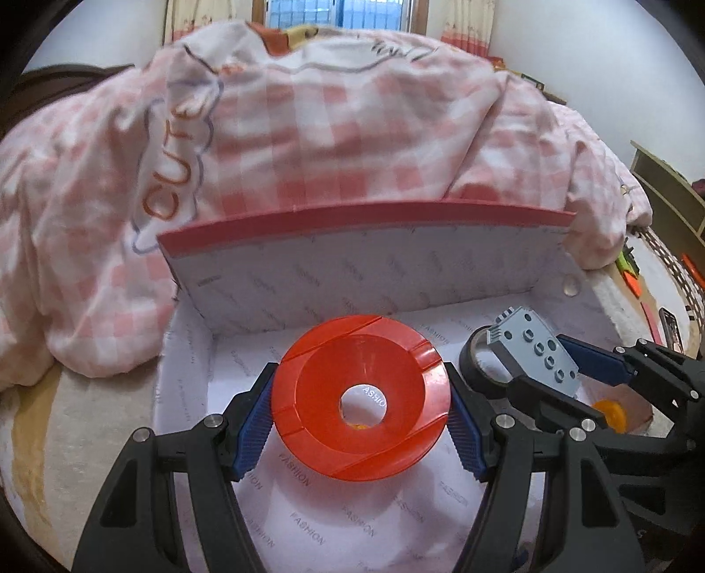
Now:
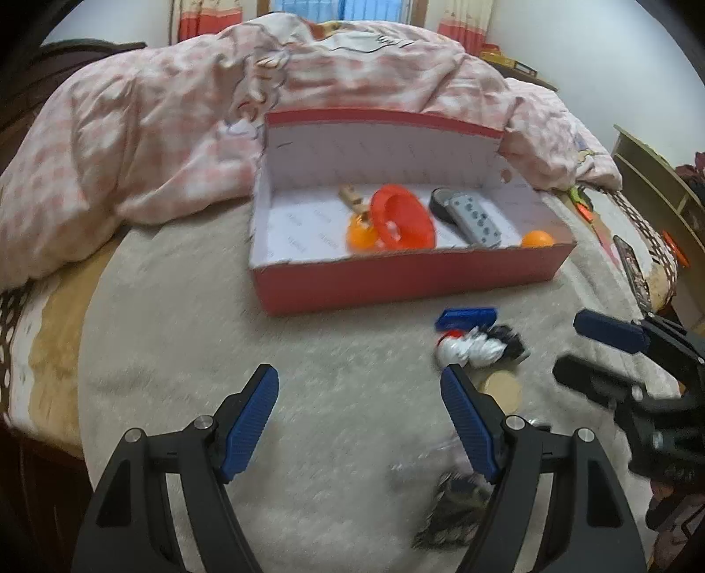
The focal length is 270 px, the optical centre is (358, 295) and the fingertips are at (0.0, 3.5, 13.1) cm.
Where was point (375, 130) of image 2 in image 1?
[370, 240]
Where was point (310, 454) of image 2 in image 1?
out of view
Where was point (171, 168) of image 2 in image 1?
[76, 307]
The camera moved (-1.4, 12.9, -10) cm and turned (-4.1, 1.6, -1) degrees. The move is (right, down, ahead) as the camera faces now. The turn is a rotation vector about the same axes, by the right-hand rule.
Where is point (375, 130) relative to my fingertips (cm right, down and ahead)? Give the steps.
In image 1: (370, 240)
Lens distortion: too large to triangulate
Depth ≈ 23.8 cm
Right of the camera ≈ 1.8 cm
Down from the camera ≈ -16.8 cm
From the fingertips = (right, down, depth) - fingertips = (1.8, -16.8, 23.8) - (0.0, 3.5, 13.1) = (1.8, -20.3, 10.7) cm
Is that point where the fingertips would close? no
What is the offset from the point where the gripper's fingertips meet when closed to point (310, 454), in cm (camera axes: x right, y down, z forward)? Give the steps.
In image 1: out of view, so can't triangulate
Depth ≈ 12.9 cm
Right of the camera ≈ -2.6 cm
Down from the camera ≈ 8.8 cm
From the fingertips = (right, down, depth) - fingertips = (-2.6, 8.8, 12.9) - (0.0, 3.5, 13.1) = (-2.6, 5.3, -0.2) cm
Is that point where the fingertips would close? no
